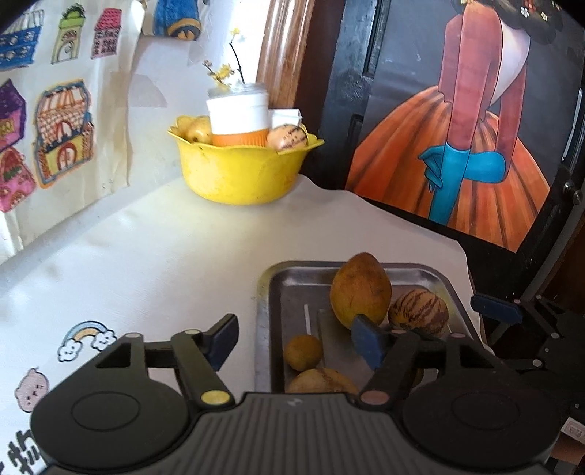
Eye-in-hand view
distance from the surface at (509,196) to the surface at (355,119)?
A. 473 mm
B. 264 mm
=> A
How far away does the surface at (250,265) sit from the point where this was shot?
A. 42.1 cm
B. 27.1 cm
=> B
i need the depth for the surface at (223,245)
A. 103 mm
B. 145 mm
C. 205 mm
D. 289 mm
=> D
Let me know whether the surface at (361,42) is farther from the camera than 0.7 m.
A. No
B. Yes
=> A
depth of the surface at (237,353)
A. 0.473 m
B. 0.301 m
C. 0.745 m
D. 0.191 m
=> D
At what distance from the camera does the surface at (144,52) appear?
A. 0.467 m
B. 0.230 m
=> B
